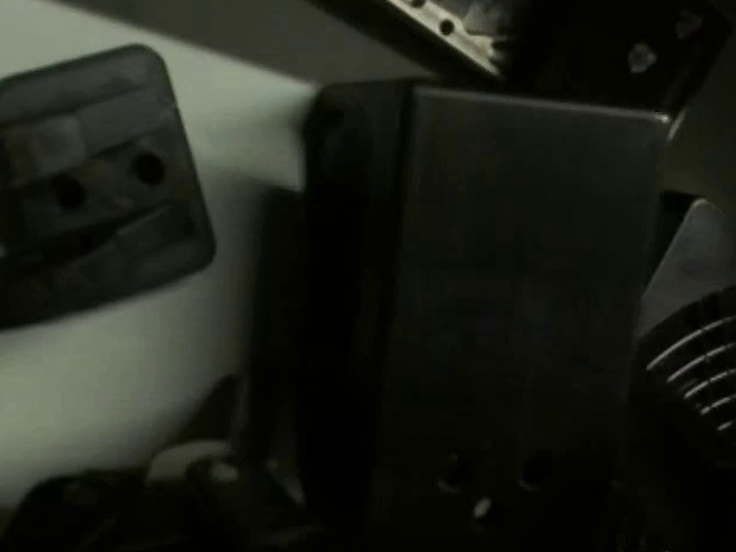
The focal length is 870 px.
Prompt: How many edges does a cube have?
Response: A cube has 12 edges.

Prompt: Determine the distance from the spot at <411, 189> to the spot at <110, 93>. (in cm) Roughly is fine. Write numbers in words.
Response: Five centimetres

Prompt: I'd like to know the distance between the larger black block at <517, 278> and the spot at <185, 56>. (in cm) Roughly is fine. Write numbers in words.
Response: Seven centimetres

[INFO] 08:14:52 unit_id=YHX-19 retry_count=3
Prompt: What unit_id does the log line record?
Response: The log line records the unit_id as YHX-19.

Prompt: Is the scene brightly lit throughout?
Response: No, much of the scene is dark.

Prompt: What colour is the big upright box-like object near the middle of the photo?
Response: It is black.

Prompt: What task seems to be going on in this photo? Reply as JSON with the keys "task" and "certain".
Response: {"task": "handling or positioning dark block-like parts", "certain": false}

